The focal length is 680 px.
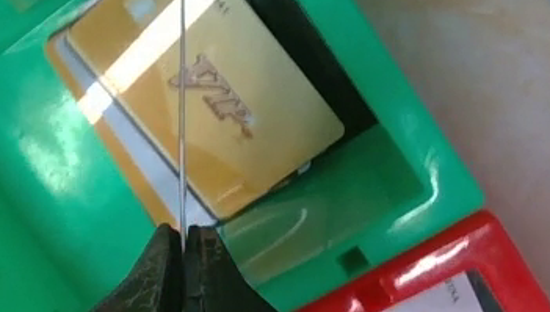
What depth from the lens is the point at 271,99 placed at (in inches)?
7.74

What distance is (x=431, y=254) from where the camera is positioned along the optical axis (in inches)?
6.66

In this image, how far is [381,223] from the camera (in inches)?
6.64

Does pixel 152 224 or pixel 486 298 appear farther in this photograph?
pixel 152 224

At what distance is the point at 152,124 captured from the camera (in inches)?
8.15

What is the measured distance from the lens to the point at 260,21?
191mm

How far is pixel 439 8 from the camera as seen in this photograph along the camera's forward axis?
22.9 cm

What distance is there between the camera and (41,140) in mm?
250

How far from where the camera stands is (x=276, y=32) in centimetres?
19.9

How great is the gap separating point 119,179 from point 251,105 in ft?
0.254

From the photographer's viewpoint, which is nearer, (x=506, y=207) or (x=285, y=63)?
(x=285, y=63)

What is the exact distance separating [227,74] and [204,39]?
12mm

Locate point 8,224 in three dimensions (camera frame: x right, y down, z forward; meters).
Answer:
(-0.103, 0.027, 0.252)

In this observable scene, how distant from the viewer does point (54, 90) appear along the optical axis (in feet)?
0.800

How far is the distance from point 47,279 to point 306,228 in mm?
123

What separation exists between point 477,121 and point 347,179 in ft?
0.224

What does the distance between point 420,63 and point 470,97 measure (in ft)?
0.068

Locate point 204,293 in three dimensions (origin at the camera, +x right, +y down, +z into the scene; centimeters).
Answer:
(-1.1, 2.0, 10.1)

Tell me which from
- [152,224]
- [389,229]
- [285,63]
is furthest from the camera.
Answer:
[152,224]

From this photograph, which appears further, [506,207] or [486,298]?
[506,207]

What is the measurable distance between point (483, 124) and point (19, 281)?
0.571 feet

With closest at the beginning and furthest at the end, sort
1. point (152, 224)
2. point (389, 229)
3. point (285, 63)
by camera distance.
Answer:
point (389, 229) < point (285, 63) < point (152, 224)

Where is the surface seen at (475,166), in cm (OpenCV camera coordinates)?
(6.9, 0.4, 24.3)
